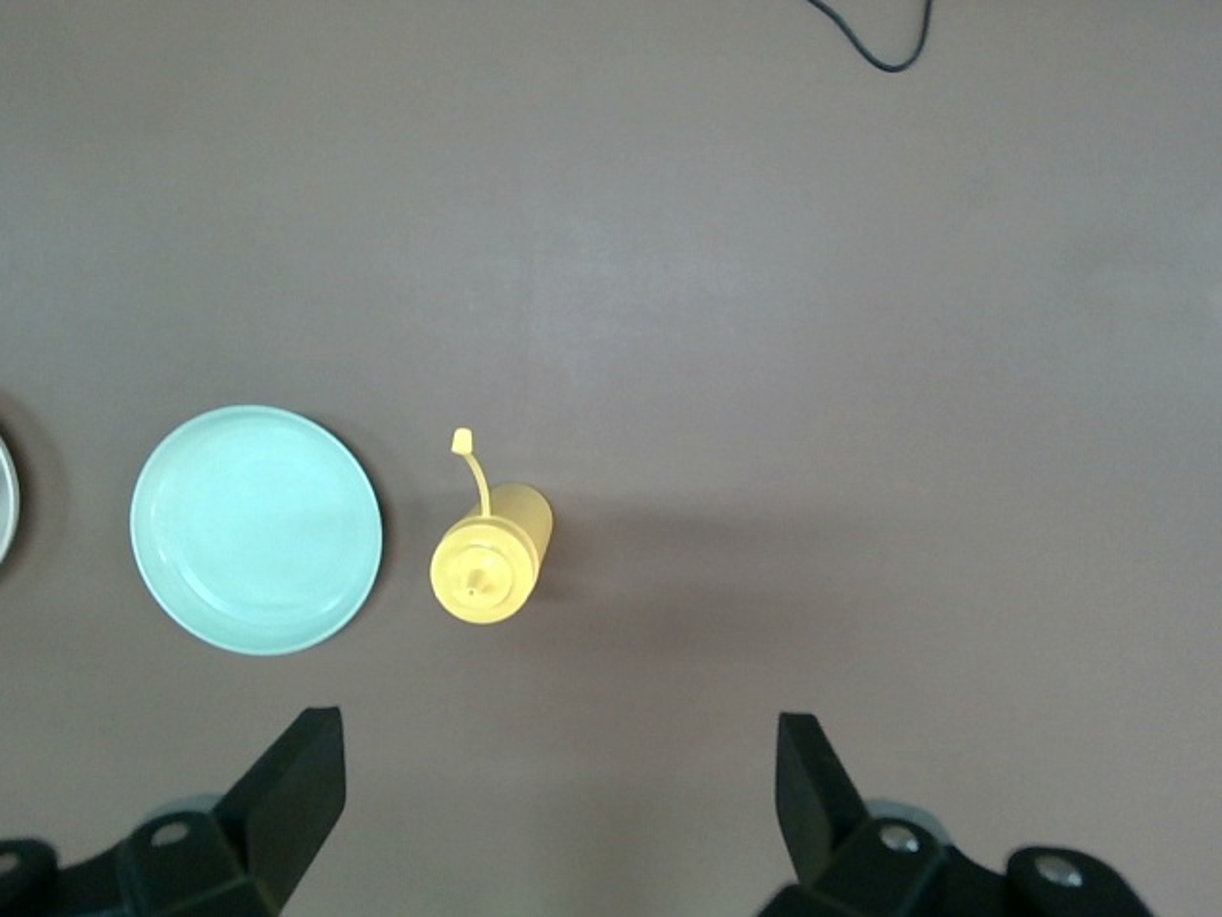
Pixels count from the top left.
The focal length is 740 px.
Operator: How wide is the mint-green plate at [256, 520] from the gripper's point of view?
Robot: Roughly 19.8 cm.
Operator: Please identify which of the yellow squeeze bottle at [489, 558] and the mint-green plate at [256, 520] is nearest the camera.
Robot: The yellow squeeze bottle is the nearer one.
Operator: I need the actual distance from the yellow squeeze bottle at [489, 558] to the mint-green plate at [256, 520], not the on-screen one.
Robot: About 26.9 cm, straight-line.
